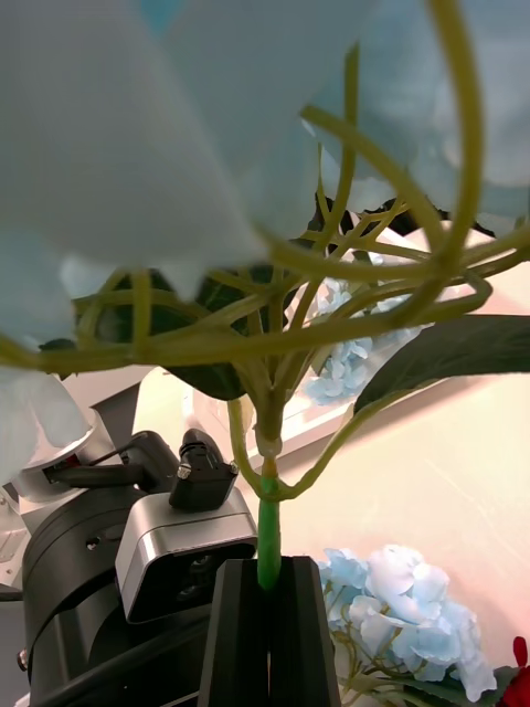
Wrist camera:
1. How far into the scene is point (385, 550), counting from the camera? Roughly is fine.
33 cm
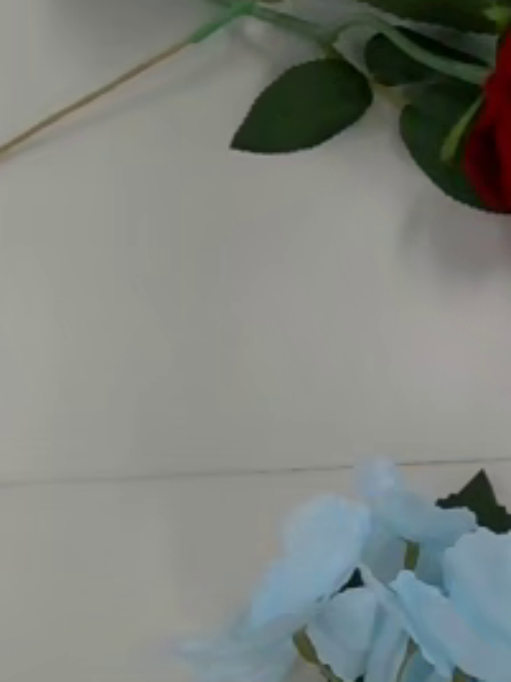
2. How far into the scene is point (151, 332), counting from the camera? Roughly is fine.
38 cm
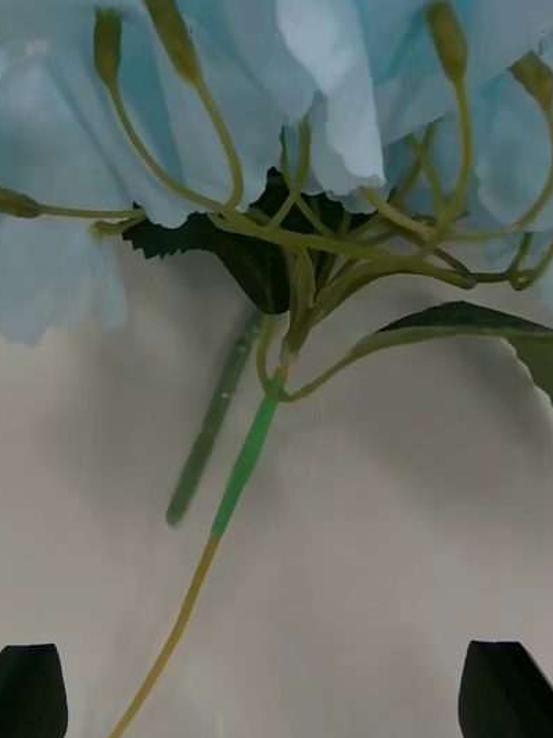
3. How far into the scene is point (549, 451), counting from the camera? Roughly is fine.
15 cm
